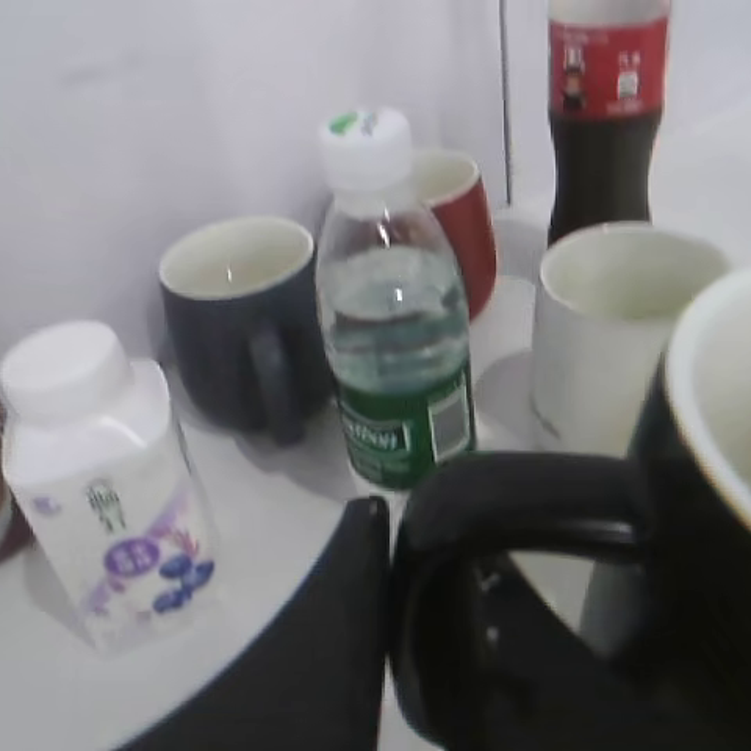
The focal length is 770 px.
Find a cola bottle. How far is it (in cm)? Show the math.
Pixel: (607, 119)
Edges: (549, 120), (659, 120)
Size in pixels = 659 - 549 = 110 px
Physical size ≈ 5.8 cm
Depth = focal length · physical size / size in pixels = 770 · 5.8 / 110 = 40.6 cm
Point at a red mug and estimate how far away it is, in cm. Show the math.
Pixel: (459, 221)
Edges: (437, 151), (492, 289)
Size in pixels = √((492 - 437)² + (289 - 151)²) = 149 px
Physical size ≈ 8.9 cm
Depth = focal length · physical size / size in pixels = 770 · 8.9 / 149 = 46.0 cm
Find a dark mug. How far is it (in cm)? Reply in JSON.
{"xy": [230, 305], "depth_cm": 35.4}
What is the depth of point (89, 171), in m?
0.398
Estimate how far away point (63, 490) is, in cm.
25.8
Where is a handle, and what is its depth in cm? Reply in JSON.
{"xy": [518, 499], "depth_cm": 8.5}
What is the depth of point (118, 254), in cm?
42.6
